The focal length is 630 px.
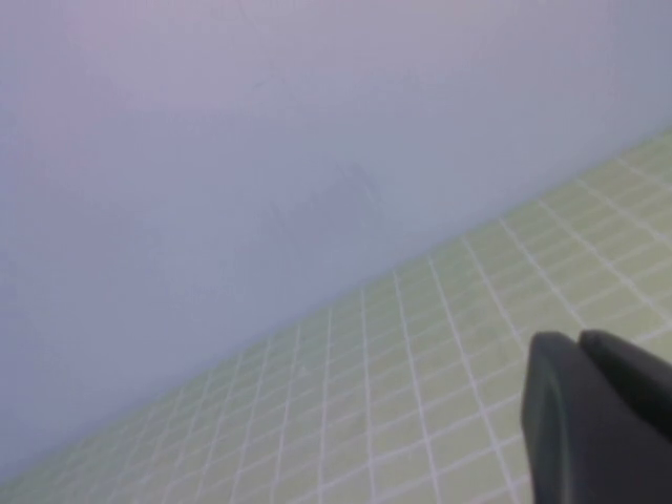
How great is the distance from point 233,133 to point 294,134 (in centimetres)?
7.0

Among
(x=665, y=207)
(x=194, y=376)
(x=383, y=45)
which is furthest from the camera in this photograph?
(x=194, y=376)

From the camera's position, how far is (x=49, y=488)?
873mm

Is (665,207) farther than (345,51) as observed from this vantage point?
No

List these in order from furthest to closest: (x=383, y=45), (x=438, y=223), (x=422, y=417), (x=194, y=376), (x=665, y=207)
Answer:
(x=194, y=376) > (x=438, y=223) > (x=383, y=45) > (x=665, y=207) > (x=422, y=417)

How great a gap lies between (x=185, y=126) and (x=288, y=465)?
39.5 cm

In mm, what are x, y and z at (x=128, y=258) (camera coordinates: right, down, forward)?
(-262, -9, 816)

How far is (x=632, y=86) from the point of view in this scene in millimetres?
710

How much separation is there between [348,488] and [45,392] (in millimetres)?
596

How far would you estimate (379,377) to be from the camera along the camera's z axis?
24.65 inches

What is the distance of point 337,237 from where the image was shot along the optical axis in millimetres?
800

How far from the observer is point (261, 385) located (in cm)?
76.8

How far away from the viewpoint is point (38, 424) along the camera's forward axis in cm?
94.9

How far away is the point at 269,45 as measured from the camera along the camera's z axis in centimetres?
68.9

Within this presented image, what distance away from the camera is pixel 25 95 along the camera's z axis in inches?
28.19

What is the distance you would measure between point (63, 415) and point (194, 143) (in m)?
0.47

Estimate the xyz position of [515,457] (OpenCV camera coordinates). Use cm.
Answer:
(12.1, 12.9, 43.0)

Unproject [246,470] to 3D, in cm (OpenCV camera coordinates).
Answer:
(-8.5, 19.8, 61.8)

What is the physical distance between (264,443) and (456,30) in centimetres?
47.5

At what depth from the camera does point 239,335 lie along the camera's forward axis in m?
0.88

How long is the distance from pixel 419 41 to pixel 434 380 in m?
0.36

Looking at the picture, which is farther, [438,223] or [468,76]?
[438,223]

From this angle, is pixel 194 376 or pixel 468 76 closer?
pixel 468 76
